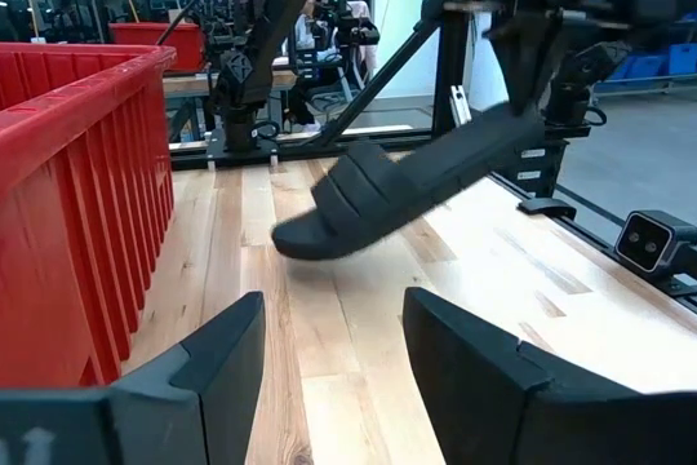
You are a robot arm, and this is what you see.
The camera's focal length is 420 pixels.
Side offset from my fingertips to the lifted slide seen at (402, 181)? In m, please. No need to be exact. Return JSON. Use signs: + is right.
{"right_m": 0.07}
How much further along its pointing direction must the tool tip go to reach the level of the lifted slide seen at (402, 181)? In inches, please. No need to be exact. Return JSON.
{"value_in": 10}
